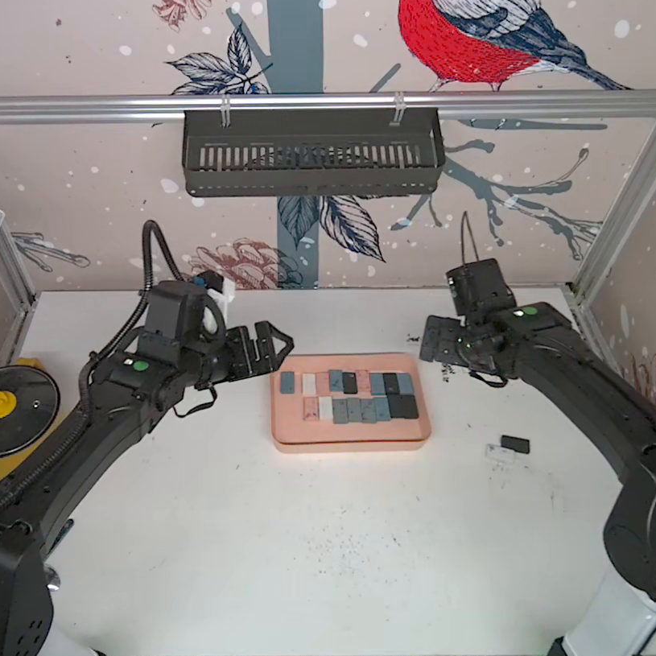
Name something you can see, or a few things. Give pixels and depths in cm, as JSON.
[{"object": "black hanging wire basket", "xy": [245, 157], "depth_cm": 107.8}]
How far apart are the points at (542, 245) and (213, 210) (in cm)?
67.1
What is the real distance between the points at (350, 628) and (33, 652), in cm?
48.8
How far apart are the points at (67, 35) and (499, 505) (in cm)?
98.7
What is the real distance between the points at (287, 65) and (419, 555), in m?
0.787
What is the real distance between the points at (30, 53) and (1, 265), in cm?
44.0
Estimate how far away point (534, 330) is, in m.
0.631
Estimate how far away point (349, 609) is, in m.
0.837
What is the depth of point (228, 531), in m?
0.901
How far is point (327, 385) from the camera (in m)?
1.070
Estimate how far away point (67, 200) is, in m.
1.096
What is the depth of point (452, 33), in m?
0.893
